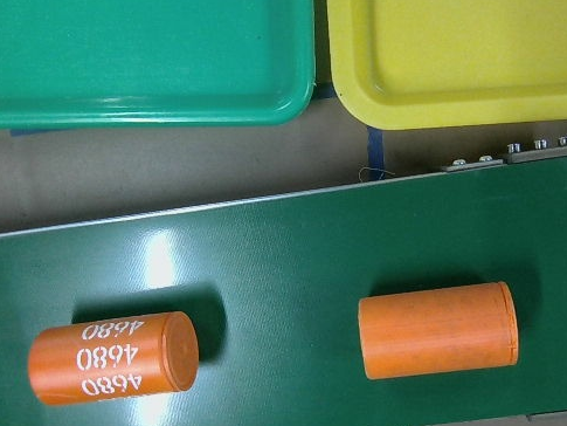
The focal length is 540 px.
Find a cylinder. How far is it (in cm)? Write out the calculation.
Pixel: (131, 356)
Edge pixels: (108, 319), (117, 397)
Apparent span = √((117 − 108)² + (397 − 319)²) = 79 px
True span ≈ 4.4 cm
Depth = focal length × true span / apparent span = 540 × 4.4 / 79 = 30.1 cm
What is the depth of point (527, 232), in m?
0.31
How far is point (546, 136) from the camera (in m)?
0.36
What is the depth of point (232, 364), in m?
0.33
